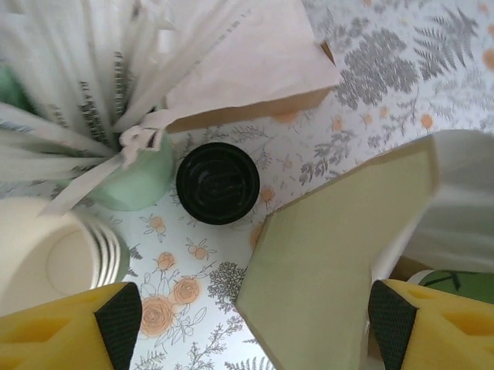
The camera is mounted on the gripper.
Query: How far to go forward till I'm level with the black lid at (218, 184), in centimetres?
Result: 23.6 cm
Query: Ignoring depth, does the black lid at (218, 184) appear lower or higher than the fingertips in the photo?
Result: higher
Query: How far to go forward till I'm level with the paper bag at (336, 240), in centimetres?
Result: 5.2 cm
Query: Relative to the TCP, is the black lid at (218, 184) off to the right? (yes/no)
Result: no
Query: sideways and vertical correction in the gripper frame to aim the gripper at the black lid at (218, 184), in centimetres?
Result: 3.7 cm to the left, 7.5 cm down
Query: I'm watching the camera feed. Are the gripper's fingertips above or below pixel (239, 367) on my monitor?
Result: above
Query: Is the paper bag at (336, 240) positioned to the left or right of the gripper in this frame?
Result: right
